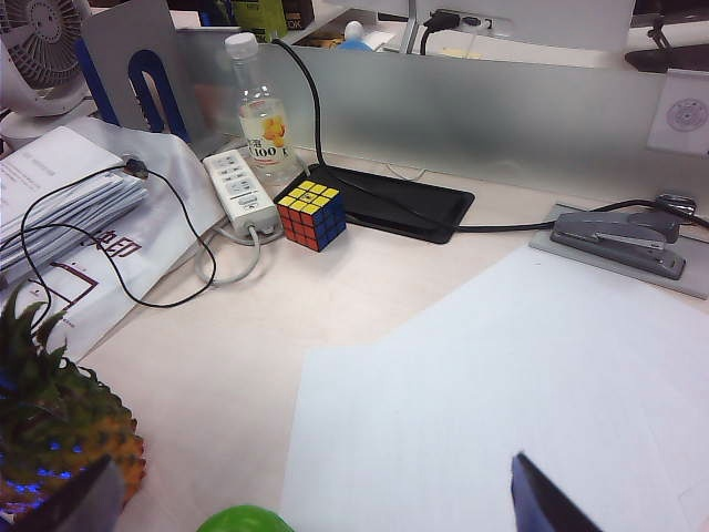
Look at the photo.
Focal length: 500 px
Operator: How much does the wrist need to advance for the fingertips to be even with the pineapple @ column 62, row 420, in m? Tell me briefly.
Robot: About 0.171 meters.
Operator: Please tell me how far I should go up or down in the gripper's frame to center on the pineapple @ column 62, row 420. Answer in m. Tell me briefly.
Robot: The gripper should go 0.188 meters down.
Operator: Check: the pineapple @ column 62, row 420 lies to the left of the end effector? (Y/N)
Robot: Y.
